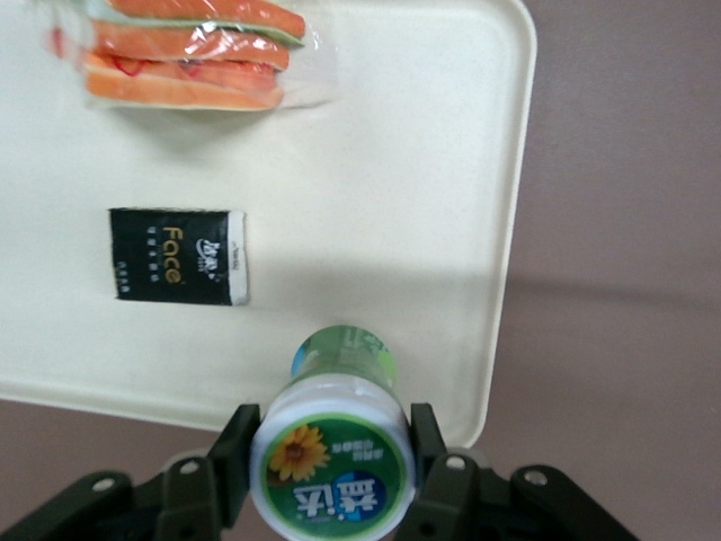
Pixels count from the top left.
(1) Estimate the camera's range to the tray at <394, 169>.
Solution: The tray at <394, 169> sits 9.7 inches from the camera.
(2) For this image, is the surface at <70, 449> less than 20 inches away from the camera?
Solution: yes
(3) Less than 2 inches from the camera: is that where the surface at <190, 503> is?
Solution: no
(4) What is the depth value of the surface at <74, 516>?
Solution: The surface at <74, 516> appears at a camera distance of 3.5 inches.
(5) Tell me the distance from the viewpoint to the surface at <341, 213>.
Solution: From the viewpoint of this photo, the surface at <341, 213> is 10.1 inches away.
